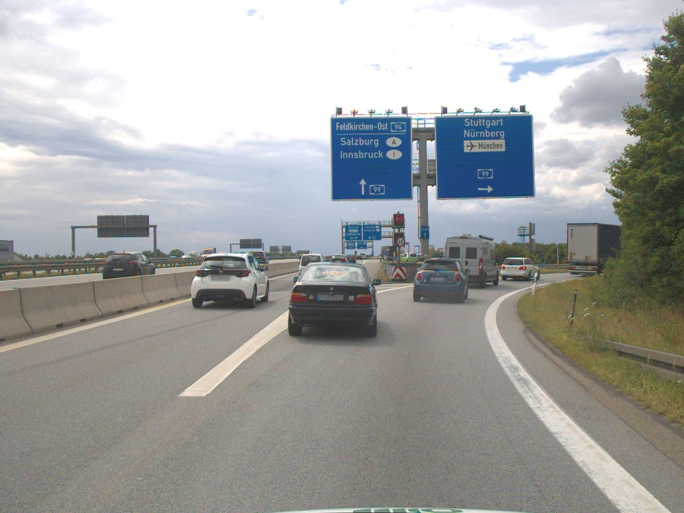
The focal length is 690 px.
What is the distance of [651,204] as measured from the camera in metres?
20.6

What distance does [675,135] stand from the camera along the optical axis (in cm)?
1880

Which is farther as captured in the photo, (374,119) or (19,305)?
(374,119)

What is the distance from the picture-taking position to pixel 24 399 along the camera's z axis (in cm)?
742

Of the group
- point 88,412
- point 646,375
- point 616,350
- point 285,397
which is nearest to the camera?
point 88,412

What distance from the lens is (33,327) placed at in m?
13.1

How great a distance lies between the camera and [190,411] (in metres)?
6.79

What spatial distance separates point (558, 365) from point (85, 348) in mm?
7467

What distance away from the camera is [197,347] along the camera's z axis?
37.3 ft

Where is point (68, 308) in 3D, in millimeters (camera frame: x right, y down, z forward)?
(-5817, 1062, 14948)

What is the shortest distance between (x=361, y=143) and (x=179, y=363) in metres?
40.0

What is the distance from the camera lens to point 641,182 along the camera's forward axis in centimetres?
2021

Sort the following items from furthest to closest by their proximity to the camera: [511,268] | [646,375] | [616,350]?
[511,268] → [616,350] → [646,375]

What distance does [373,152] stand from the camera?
48618mm

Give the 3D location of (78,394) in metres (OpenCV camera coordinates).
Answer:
(-2.87, 1.43, 7.65)

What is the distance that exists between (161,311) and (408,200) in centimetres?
3190

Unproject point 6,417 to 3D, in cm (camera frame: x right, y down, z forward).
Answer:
(-319, 146, 671)

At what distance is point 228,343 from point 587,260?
152 feet

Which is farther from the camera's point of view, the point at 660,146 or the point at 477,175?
the point at 477,175

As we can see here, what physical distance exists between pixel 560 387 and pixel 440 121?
138 ft

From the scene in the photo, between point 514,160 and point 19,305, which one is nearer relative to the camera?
point 19,305

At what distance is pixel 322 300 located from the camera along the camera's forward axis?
1180cm

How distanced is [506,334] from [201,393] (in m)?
7.54
